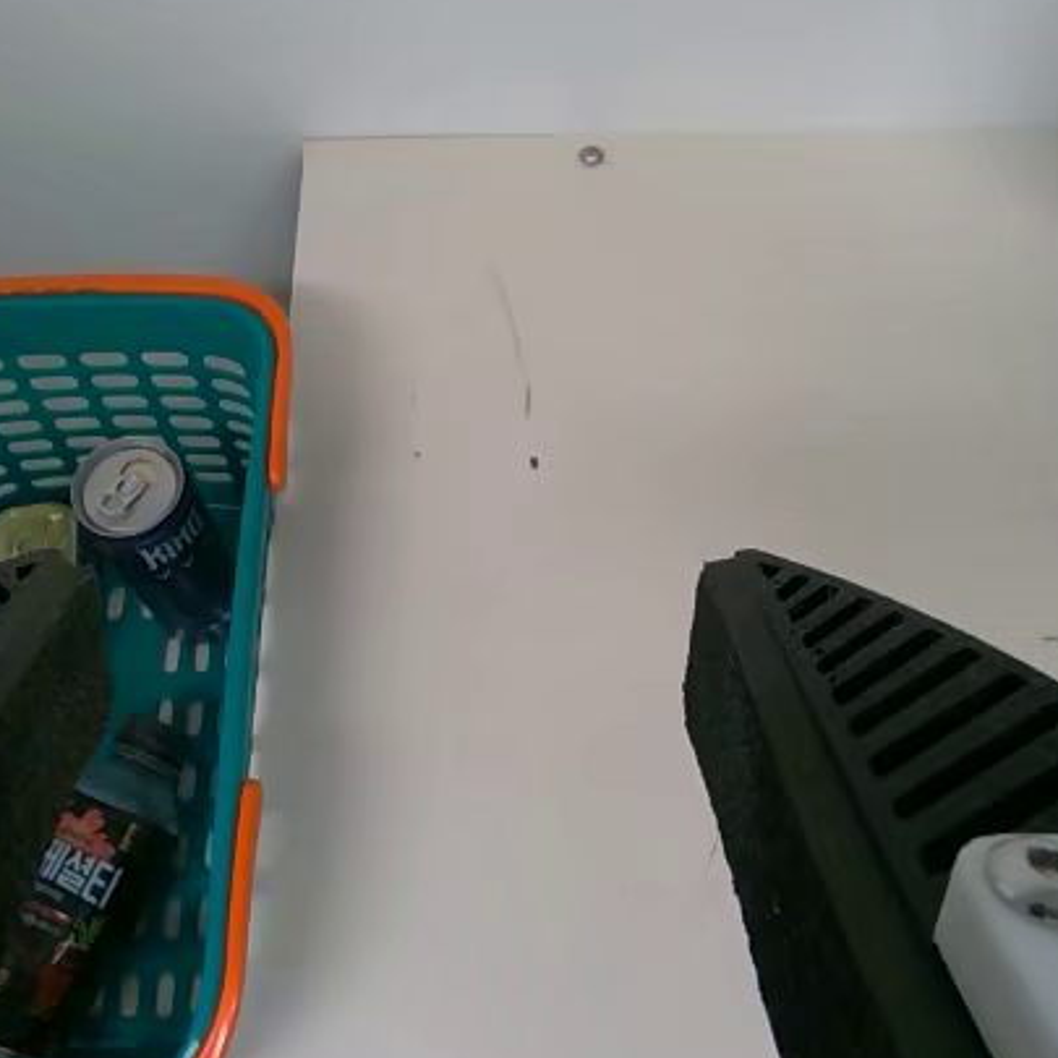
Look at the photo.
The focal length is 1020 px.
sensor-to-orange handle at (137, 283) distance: 50.6cm.
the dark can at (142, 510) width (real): 5.0cm.
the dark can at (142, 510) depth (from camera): 48.6cm.
